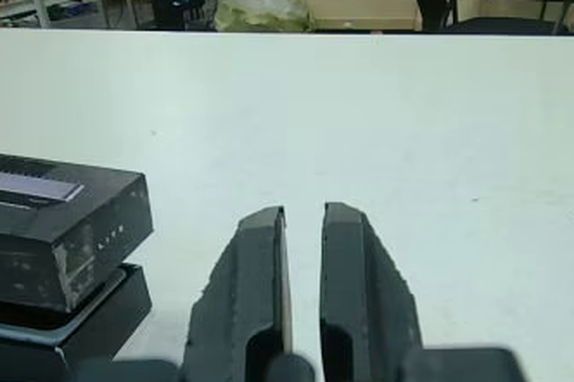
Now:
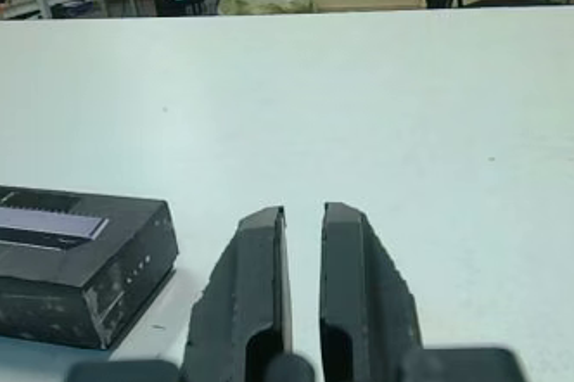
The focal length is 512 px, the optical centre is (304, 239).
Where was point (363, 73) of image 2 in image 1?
[359, 95]
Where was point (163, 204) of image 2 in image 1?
moved
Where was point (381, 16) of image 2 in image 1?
[378, 35]
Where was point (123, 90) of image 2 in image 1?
[119, 104]
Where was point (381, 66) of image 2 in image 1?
[377, 88]
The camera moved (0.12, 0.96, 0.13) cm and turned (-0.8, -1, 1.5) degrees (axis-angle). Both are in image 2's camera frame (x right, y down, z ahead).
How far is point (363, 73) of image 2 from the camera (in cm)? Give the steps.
Match in image 1: (359, 95)
Lens distortion: small
Without the rotation = (359, 95) rotated by (0.8, 1, -1.5) degrees = (364, 85)
Parallax in y = 85 - 73 = 12 px
Pixels from centre = 85 - 239 = -154 px
Depth = (focal length × move down - pixels from centre × move ahead) / parallax = (512 × 0.96 - (-154) × 0.13) / 12 = (491.52 - (-20.02)) / 12 = 511.54 / 12 = 42.6 cm
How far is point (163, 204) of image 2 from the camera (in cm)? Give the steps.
Match in image 1: it moved, so can't triangulate
Depth ≈ 19.8 cm
